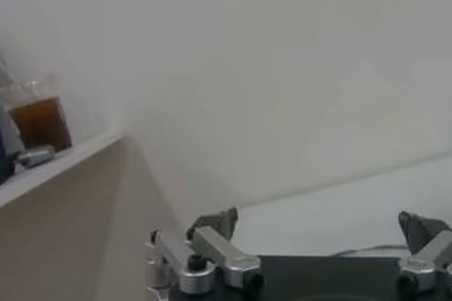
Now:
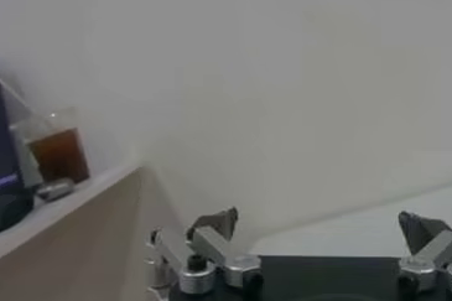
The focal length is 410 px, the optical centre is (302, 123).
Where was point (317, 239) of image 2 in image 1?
[295, 210]
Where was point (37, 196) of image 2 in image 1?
[18, 162]
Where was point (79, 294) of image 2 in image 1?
[62, 261]
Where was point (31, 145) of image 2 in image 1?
[12, 112]
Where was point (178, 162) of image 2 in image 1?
[161, 133]
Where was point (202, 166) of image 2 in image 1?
[184, 138]
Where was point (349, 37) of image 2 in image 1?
[332, 13]
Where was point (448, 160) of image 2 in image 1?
[425, 136]
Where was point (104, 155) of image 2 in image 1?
[87, 125]
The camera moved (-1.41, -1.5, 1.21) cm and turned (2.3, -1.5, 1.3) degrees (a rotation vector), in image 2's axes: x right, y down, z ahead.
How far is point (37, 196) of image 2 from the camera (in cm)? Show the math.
In image 1: (18, 162)
Lens distortion: small
With the camera's turn undone = (18, 162) rotated by (-2.3, 1.5, -1.3) degrees = (33, 184)
Disparity in y = 184 - 196 = -12 px
Pixels from centre = 184 - 123 = 61 px
Depth = (focal length × move down - pixels from centre × move ahead) / disparity = (410 × (-1.5) - 61 × 1.21) / (-12) = (-615 - 73.81) / (-12) = -688.81 / (-12) = 57.4 cm
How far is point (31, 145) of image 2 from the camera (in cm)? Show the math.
In image 1: (12, 112)
Lens distortion: small
With the camera's turn undone = (12, 112) rotated by (-2.3, 1.5, -1.3) degrees = (28, 135)
Disparity in y = 135 - 145 = -10 px
Pixels from centre = 135 - 123 = 12 px
Depth = (focal length × move down - pixels from centre × move ahead) / disparity = (410 × (-1.5) - 12 × 1.21) / (-10) = (-615 - 14.52) / (-10) = -629.52 / (-10) = 63.0 cm
